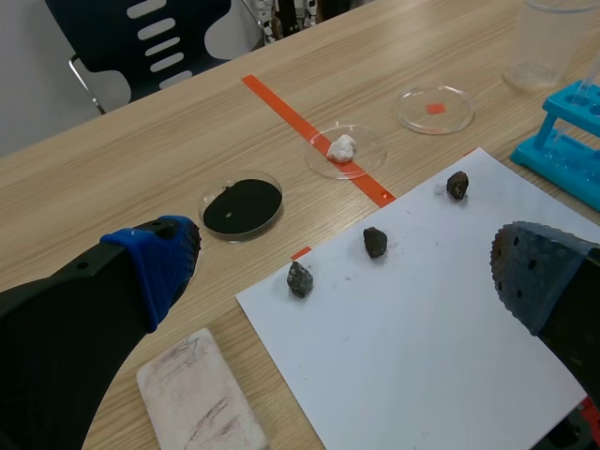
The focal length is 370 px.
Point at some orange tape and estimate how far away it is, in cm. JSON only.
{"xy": [366, 183], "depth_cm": 38.6}
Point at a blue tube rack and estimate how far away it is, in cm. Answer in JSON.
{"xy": [569, 163], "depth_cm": 34.8}
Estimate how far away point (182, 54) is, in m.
1.117
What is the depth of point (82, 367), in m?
0.072
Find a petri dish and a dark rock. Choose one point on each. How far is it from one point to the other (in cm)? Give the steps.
Petri dish: at (432, 110), depth: about 44.7 cm
Dark rock: at (376, 239), depth: about 32.0 cm
Difference across the image: about 18.1 cm
Depth difference = 44.7 - 32.0 = 12.7 cm
Total distance = sqrt(difference across the image^2 + depth difference^2) = sqrt(18.1^2 + 12.7^2) = 22.1 cm
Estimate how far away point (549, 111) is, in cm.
32.3
